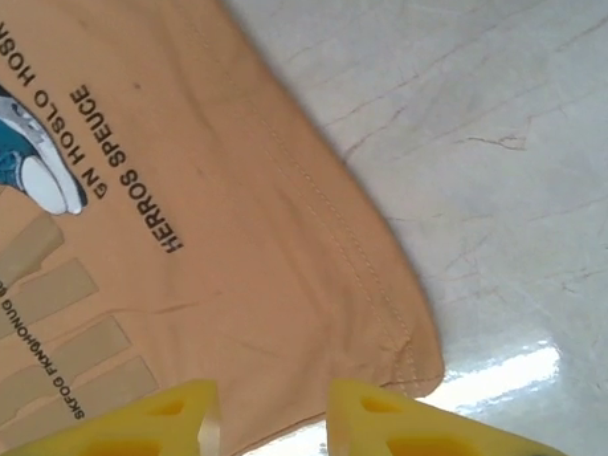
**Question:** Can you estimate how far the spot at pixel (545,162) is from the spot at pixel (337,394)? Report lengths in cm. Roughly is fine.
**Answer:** 12 cm

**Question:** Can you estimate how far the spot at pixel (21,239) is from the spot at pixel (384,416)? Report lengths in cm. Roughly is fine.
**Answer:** 20 cm

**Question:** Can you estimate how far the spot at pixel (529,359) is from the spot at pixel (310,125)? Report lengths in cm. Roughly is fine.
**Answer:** 11 cm

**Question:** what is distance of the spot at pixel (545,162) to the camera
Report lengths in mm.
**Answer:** 171 mm

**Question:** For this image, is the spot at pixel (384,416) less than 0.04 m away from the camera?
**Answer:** no

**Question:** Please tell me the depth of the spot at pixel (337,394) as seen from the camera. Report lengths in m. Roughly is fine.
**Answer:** 0.08 m

